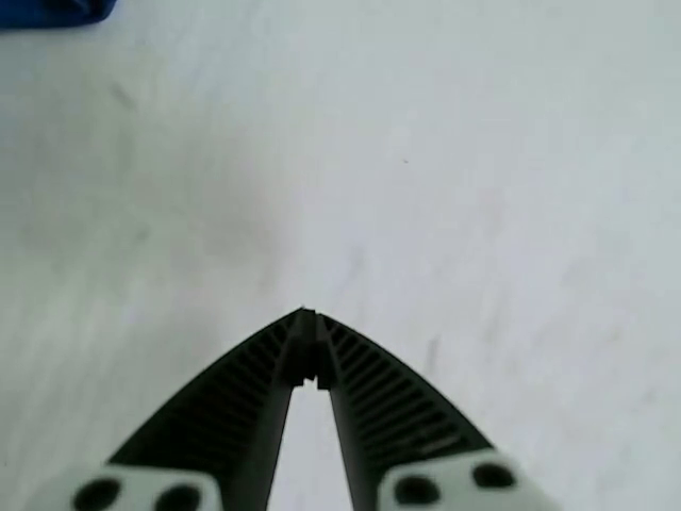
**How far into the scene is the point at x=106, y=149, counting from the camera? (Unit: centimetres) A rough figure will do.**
Approx. 15 cm

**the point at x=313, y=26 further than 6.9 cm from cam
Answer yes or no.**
Yes

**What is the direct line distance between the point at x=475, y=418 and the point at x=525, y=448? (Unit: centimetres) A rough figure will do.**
Approx. 2 cm

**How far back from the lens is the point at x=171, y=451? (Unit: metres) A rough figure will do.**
Approx. 0.08 m

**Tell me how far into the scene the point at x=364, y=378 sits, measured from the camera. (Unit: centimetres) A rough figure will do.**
Approx. 10 cm

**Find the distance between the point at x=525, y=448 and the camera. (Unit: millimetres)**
Approx. 167 mm

